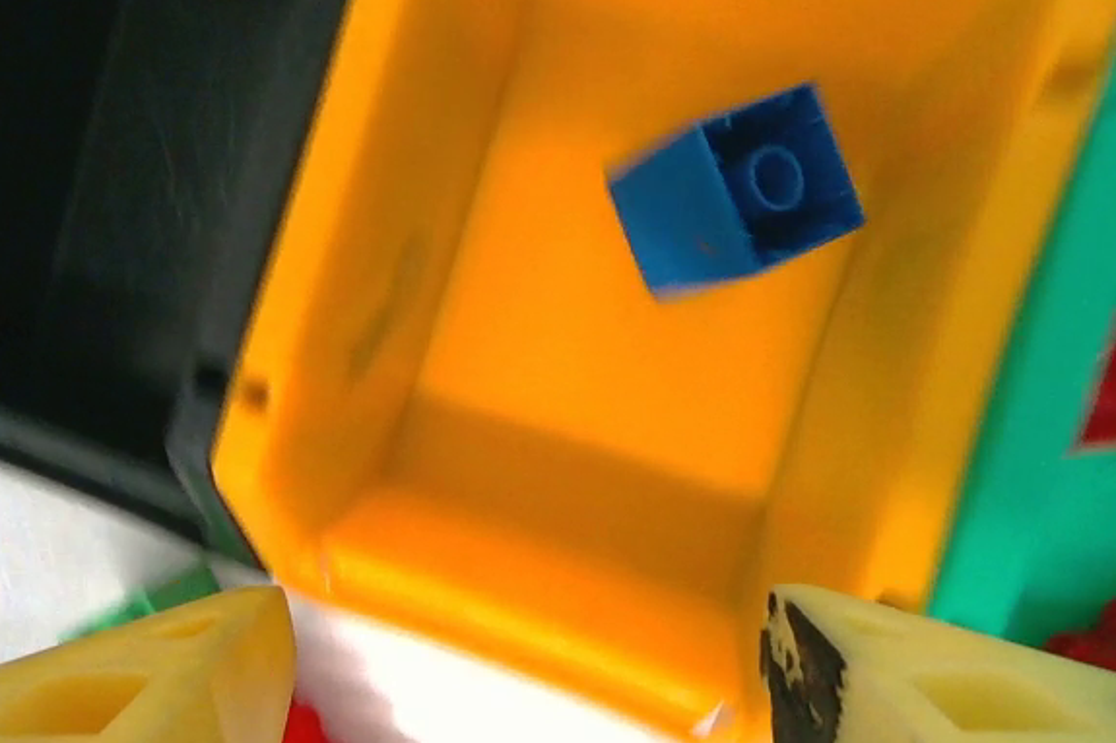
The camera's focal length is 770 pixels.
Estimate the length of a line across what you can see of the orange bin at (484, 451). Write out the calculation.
Real size ≈ 11.9 cm
Edges: (316, 118), (1007, 340)
Apparent size = √((1007 - 316)² + (340 - 118)²) = 726 px
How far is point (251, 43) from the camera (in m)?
0.220
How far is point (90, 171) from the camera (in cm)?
23.0
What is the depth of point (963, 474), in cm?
11.9
